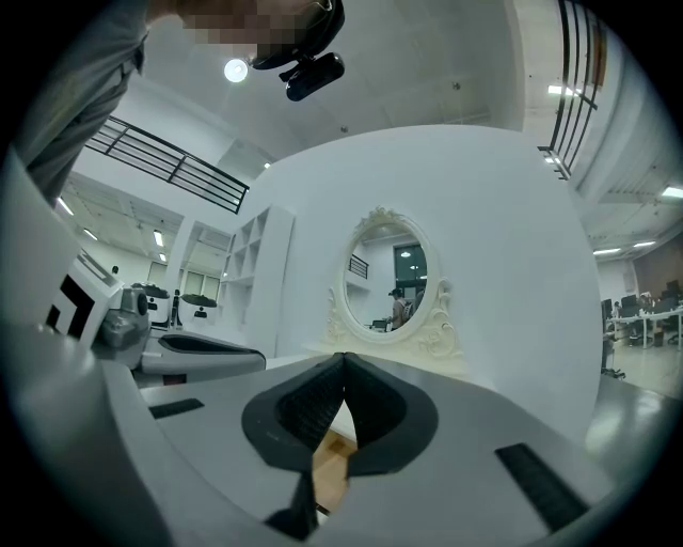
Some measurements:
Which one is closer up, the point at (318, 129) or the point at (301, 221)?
point at (301, 221)
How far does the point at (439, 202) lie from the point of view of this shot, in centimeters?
71.2
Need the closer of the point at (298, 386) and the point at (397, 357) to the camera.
point at (298, 386)
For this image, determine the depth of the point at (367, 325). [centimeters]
78.9
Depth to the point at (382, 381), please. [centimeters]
7.1
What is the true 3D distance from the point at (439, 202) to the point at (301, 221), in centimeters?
107.0
